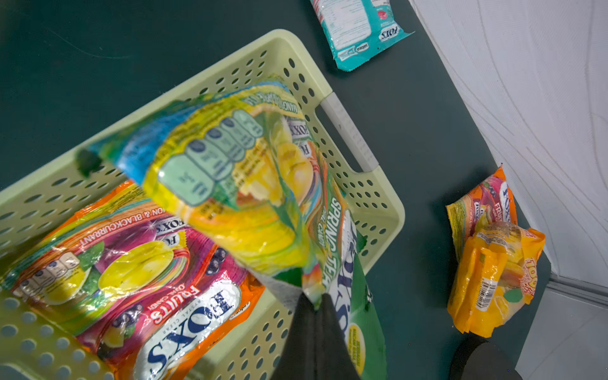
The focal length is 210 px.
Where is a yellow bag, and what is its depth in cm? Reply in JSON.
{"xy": [495, 281], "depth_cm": 30.5}
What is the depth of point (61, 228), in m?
0.174
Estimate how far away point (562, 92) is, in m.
0.312
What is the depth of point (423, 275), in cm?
35.4
